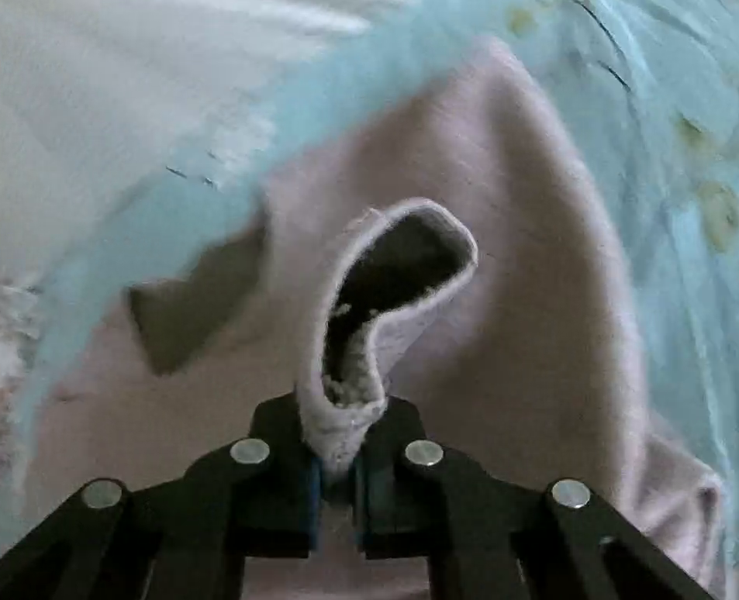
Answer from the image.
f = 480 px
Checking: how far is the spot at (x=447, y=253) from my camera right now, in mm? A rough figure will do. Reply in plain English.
Maybe 120 millimetres.
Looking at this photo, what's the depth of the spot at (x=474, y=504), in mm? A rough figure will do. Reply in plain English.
The depth is 72 millimetres.
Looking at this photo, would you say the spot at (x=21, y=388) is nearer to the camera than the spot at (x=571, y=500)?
No.
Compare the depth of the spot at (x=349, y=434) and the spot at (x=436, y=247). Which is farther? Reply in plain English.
That's the spot at (x=436, y=247).
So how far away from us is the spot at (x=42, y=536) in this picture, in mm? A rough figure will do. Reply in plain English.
55 millimetres from the camera.
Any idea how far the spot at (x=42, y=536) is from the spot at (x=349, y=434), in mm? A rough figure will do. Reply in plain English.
Best guess: 57 millimetres.
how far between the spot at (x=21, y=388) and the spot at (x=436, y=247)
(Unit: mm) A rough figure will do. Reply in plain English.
Around 396 millimetres.
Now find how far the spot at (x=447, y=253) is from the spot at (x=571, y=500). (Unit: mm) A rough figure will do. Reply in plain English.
~69 millimetres
